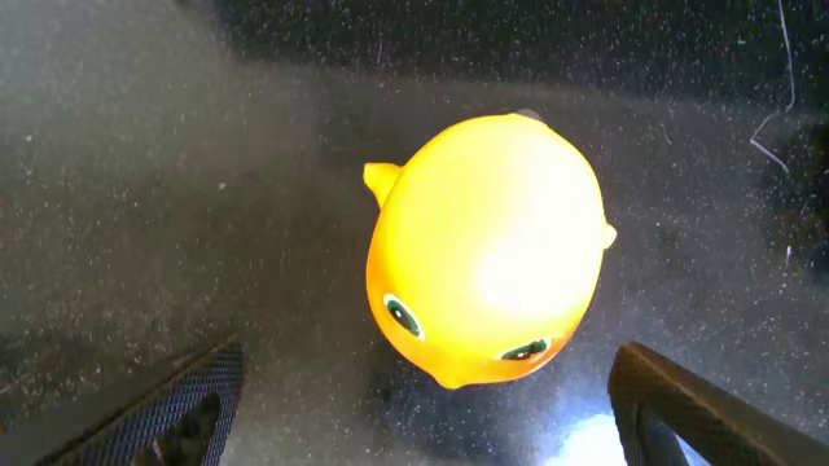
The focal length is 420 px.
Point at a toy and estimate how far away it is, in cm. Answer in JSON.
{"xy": [492, 264], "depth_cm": 8.9}
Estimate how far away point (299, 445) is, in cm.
21.0
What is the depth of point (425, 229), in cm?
9.3
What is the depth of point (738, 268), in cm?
20.9
